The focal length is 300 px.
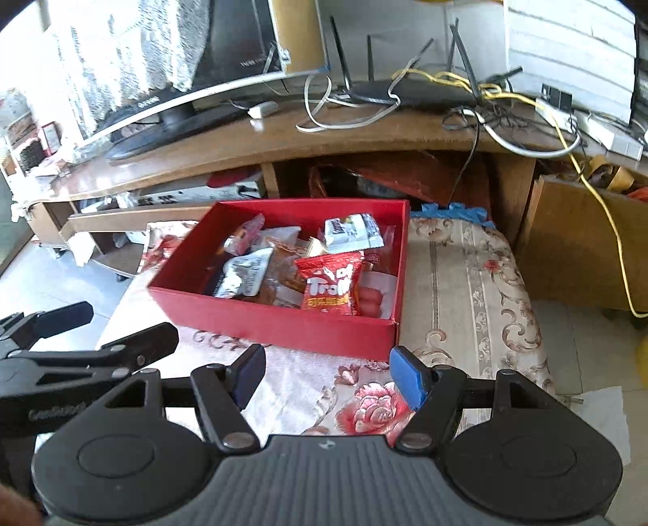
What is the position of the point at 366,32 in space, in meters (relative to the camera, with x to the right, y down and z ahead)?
(0.094, -0.595, 0.536)

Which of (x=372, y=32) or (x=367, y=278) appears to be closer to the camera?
(x=367, y=278)

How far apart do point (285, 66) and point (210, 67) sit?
0.563 ft

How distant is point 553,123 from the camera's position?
1.262 ft

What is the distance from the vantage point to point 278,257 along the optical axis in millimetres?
355

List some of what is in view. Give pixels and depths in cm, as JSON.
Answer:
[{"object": "floral cloth", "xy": [465, 291], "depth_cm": 32.9}, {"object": "silver foil pouch", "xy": [243, 276], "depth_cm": 31.6}, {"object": "flat white wafer packet", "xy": [354, 234], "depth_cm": 31.6}, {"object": "red Trolli bag", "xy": [329, 283], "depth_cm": 30.9}]

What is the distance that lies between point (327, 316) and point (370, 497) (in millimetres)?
212

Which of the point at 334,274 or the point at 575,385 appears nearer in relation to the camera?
the point at 334,274

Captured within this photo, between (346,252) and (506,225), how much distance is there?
365mm

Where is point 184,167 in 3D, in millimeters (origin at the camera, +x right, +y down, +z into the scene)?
(-225, -179, 414)

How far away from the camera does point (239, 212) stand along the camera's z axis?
0.432 m

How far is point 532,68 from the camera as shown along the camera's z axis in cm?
43.2

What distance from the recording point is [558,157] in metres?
0.300

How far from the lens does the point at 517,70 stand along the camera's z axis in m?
0.420

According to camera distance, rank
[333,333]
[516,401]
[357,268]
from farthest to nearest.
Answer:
[357,268] → [333,333] → [516,401]

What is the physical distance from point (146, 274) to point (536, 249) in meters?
0.624

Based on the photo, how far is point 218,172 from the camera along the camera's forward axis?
51.4cm

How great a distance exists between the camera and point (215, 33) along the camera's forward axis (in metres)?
0.433
